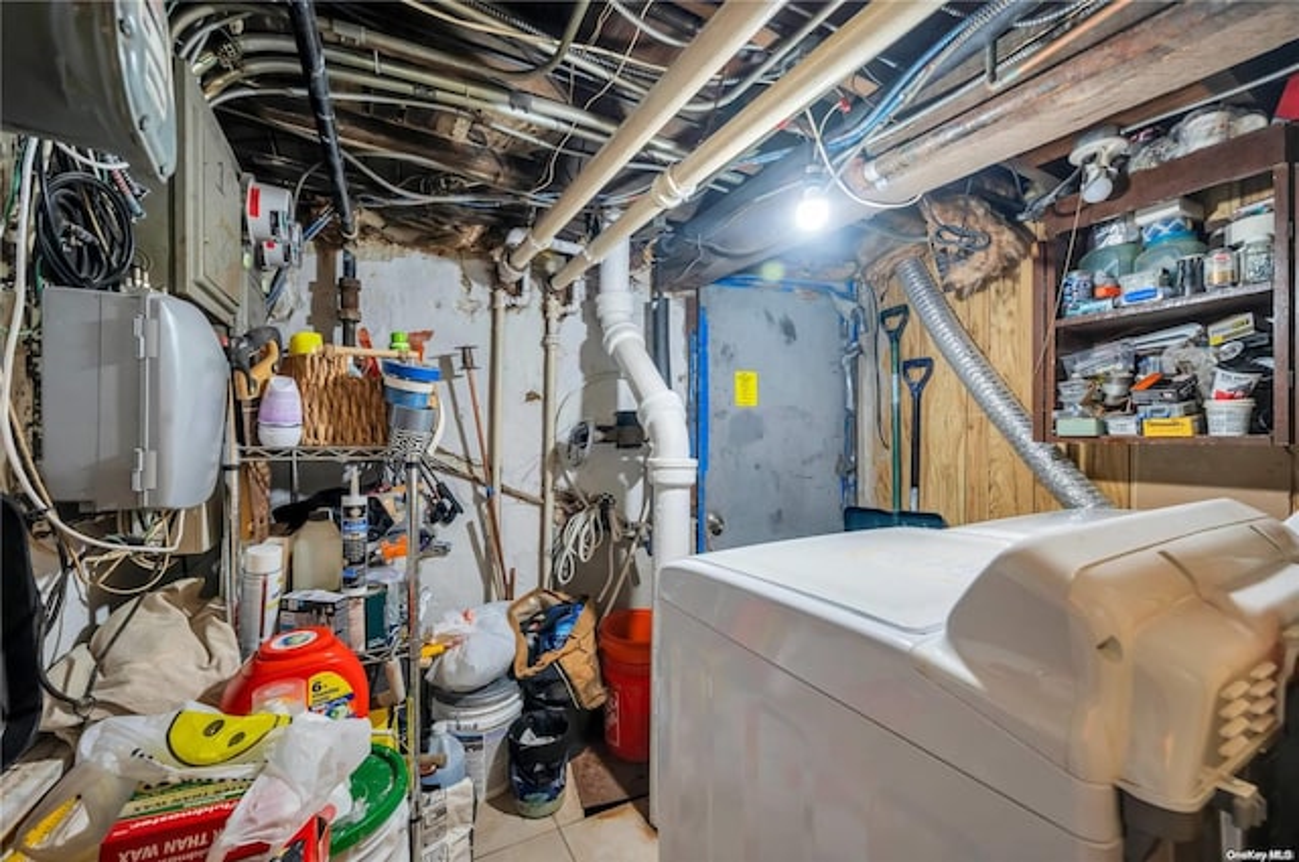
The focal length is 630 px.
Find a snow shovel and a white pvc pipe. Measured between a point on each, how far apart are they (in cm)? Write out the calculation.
Snow shovel: pixel (894, 516), depth ≈ 208.9 cm
White pvc pipe: pixel (660, 445), depth ≈ 195.6 cm
Gap across the image ≈ 81.4 cm
Depth gap = 208.9 - 195.6 = 13.3 cm
Total distance = sqrt(gap across the image^2 + depth gap^2) = sqrt(81.4^2 + 13.3^2) = 82.5 cm
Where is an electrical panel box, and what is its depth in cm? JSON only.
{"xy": [197, 213], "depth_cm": 119.3}
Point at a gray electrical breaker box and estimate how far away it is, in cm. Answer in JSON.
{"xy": [130, 400], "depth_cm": 109.6}
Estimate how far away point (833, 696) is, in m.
0.812
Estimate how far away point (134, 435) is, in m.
1.101
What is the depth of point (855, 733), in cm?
78.7
